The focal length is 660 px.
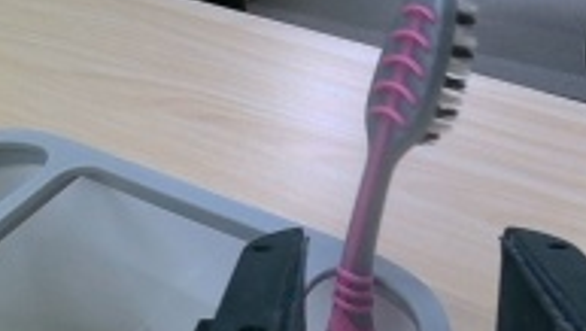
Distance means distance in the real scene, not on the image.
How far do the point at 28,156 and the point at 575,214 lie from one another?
0.780ft

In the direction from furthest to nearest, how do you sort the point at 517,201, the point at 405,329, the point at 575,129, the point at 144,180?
the point at 575,129 → the point at 517,201 → the point at 144,180 → the point at 405,329

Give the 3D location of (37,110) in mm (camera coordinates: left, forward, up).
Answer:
(151, 412, 31)

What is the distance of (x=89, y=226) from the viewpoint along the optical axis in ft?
0.633

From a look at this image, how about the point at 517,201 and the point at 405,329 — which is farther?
the point at 517,201

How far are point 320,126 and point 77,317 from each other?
194 millimetres

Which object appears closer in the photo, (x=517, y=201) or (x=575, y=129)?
(x=517, y=201)

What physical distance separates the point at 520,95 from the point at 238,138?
0.540 feet

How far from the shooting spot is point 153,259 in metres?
0.194

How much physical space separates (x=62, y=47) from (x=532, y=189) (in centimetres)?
32.6

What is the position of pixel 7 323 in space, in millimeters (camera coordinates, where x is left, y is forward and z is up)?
(79, 185, -44)

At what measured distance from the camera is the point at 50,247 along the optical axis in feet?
0.612

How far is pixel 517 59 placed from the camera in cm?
171.8

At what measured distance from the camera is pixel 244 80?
41.9 cm

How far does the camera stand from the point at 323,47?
1.455 feet

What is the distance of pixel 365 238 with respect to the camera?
13.1 centimetres

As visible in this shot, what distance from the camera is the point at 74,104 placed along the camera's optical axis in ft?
1.360

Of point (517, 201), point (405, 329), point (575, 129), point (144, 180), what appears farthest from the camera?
point (575, 129)

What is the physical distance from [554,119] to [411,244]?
0.126m

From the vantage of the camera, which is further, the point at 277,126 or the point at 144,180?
the point at 277,126

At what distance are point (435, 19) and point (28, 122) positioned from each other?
33.4cm

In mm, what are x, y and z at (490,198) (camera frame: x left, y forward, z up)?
(-97, 317, -16)

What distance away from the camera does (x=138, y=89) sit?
423 millimetres
